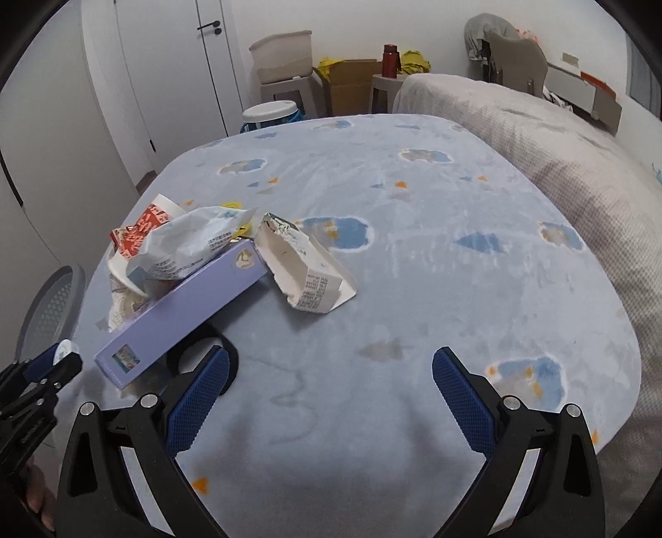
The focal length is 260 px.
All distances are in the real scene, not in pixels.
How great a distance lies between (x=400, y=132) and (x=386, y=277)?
1.187 feet

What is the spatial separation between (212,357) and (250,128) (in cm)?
128.4

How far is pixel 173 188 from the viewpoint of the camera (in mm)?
370

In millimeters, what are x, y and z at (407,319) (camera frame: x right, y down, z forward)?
(56, 32, 181)

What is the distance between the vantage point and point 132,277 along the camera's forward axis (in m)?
0.14

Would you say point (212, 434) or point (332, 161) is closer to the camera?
point (212, 434)

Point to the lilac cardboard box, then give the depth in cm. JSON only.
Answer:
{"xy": [186, 306], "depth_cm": 15.6}

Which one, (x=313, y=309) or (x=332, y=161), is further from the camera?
(x=332, y=161)

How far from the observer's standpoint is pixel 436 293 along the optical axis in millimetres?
193

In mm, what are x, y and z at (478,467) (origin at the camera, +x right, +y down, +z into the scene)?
(93, 120, 105)

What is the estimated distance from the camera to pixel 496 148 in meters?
0.40

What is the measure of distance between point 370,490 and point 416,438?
4.3cm

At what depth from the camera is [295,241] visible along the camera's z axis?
0.624 ft

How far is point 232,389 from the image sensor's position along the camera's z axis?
15.7 cm

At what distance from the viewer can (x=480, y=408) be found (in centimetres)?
6.4

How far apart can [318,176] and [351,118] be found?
28.9 cm

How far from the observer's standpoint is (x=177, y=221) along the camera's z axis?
0.15 m

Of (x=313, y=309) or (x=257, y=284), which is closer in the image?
(x=313, y=309)
